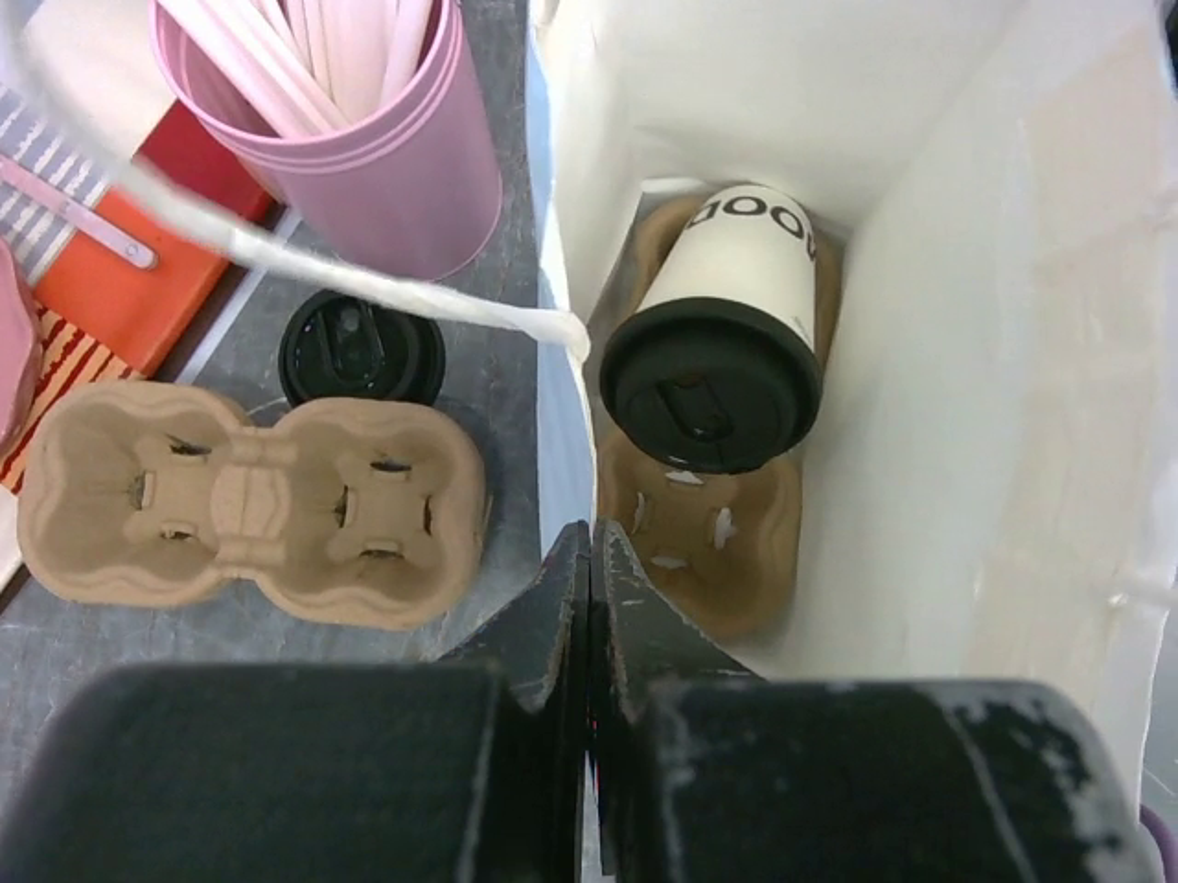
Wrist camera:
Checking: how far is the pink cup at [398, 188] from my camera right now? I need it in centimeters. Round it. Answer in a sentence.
The range from the camera to the pink cup at [398, 188] is 30cm.
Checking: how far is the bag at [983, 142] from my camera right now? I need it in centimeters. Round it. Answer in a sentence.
The range from the camera to the bag at [983, 142] is 22cm.
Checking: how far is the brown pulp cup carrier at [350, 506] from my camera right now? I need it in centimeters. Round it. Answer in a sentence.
The range from the camera to the brown pulp cup carrier at [350, 506] is 37cm.
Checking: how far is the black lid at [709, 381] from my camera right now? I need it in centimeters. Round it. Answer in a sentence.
The range from the camera to the black lid at [709, 381] is 26cm.
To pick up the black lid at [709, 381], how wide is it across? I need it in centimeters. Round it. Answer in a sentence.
The black lid at [709, 381] has a width of 8cm.
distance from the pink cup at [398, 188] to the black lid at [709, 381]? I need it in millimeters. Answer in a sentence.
The direct distance between the pink cup at [398, 188] and the black lid at [709, 381] works out to 154mm.
